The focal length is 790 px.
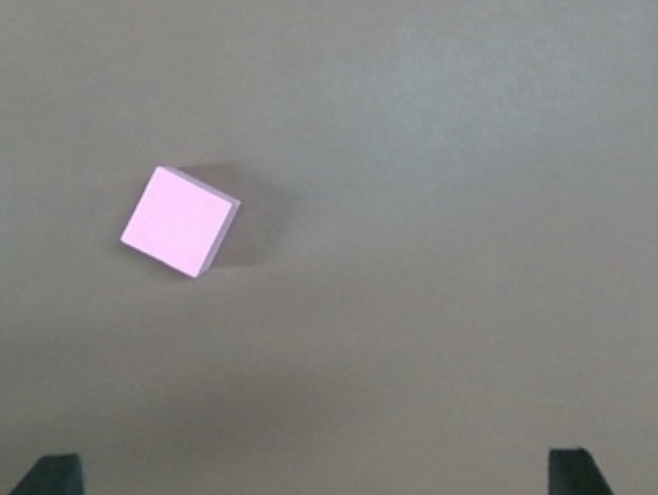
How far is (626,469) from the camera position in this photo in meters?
0.64

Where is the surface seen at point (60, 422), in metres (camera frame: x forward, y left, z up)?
(0.643, 0.210, -0.136)

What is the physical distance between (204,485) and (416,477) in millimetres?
167

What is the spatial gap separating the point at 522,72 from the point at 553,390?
25.4 centimetres

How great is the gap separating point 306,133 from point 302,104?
2.3cm

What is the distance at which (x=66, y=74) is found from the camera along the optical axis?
62.0 cm

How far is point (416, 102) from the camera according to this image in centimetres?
61.5

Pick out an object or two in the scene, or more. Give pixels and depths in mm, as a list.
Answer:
- loose pink cube (180,221): 564 mm

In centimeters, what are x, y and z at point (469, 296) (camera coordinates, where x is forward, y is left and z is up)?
(62.7, -11.2, -3.8)

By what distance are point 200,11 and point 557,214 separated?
0.33 meters

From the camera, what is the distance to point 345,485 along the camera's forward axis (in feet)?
2.10

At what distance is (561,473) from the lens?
143 millimetres

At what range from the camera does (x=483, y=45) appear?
0.61 meters

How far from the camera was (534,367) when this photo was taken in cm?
63.0

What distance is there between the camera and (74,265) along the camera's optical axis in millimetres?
633
